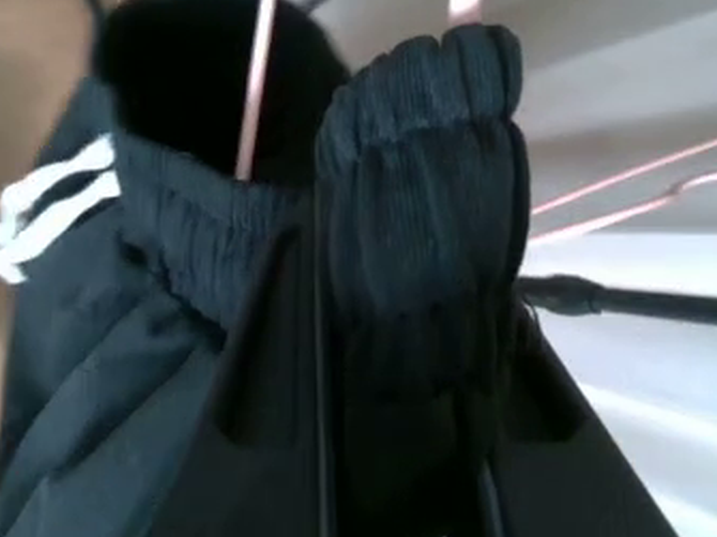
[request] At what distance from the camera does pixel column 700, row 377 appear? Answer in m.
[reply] approximately 0.765m
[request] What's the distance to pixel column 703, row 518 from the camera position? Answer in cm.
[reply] approximately 84.7cm
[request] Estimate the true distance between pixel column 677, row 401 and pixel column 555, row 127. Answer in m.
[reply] approximately 0.346m
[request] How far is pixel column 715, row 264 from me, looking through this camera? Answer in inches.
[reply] approximately 25.7in
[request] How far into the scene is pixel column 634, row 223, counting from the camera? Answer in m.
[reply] approximately 0.727m
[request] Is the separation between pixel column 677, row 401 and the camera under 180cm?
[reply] yes
